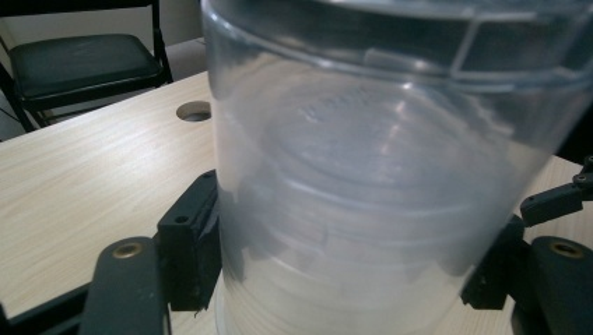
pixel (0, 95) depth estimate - 112.3 cm
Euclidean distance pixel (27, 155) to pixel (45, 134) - 3.6 cm
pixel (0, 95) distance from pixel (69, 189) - 126.6 cm
